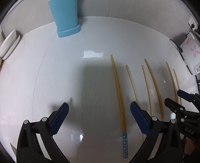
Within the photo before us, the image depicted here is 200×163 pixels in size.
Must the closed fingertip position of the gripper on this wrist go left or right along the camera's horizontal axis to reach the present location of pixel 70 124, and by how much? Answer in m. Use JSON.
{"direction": "left", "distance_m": 0.052}

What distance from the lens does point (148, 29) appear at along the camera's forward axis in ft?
0.91

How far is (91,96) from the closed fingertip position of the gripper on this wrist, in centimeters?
1.8

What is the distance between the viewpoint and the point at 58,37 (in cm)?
18.5

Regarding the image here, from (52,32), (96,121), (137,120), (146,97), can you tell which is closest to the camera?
(137,120)

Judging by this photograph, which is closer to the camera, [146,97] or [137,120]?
[137,120]

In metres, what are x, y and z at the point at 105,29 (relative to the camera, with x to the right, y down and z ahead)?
(0.015, -0.177, 0.213)

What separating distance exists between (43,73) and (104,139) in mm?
186

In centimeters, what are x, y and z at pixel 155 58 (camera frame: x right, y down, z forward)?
(17.3, -7.3, 18.8)

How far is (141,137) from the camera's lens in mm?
108

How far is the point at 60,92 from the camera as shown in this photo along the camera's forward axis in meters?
0.13

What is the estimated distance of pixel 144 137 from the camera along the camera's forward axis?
107mm

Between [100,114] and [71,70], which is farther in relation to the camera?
[71,70]

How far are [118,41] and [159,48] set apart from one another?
0.20 m

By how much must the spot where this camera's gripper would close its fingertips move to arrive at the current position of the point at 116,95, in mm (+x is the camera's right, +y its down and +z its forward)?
(30, -10, 7)

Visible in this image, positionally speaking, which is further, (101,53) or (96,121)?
(101,53)

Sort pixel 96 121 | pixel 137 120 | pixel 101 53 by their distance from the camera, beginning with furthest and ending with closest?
1. pixel 101 53
2. pixel 96 121
3. pixel 137 120

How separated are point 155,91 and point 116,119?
0.385ft

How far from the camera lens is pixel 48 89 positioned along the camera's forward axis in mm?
128

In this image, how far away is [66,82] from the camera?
5.41 inches

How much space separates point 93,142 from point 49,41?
0.29 meters

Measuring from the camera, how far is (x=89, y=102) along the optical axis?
12.8cm

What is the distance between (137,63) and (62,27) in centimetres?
24.3

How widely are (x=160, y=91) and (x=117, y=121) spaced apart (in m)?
0.14

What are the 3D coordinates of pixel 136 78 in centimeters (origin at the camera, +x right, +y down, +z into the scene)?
(7.8, -0.8, 15.4)

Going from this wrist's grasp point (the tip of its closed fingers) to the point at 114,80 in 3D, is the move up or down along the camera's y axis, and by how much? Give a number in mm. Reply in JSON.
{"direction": "up", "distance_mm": 39}

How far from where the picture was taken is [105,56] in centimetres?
16.7
